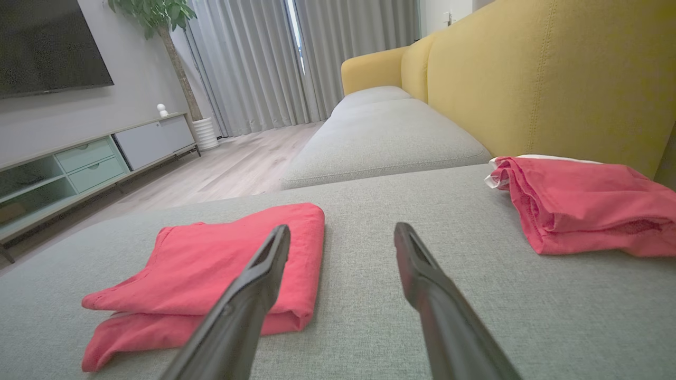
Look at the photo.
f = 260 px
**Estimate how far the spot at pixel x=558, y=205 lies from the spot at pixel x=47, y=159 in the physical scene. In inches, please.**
Approximately 96.8 inches

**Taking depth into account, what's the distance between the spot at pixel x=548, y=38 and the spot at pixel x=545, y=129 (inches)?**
Approximately 6.4 inches

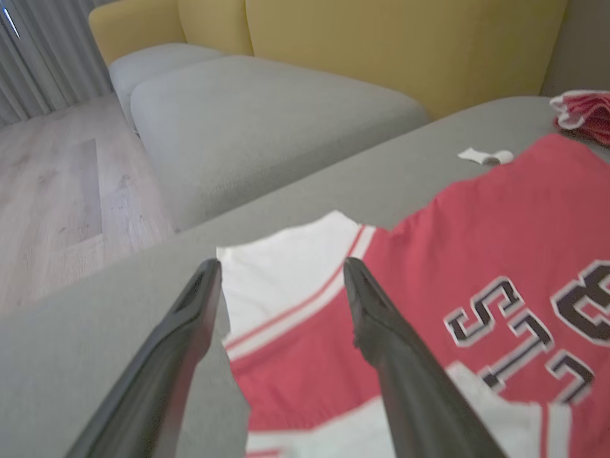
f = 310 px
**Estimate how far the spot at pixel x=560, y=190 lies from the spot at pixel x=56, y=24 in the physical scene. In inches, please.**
Approximately 140.9 inches

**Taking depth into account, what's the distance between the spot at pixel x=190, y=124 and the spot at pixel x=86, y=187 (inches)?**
Approximately 38.5 inches

